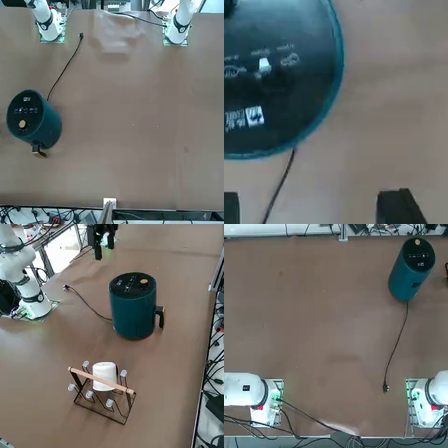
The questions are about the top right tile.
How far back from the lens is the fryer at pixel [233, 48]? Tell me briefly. The camera is 29.3 centimeters from the fryer at pixel [233, 48].
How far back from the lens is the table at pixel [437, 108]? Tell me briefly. The camera is 58.4 centimeters from the table at pixel [437, 108].
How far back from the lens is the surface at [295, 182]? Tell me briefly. The camera is 62.5 centimeters from the surface at [295, 182].
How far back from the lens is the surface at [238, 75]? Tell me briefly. The camera is 30.1 centimeters from the surface at [238, 75].
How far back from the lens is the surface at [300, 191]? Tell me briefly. The camera is 63.1 centimeters from the surface at [300, 191].
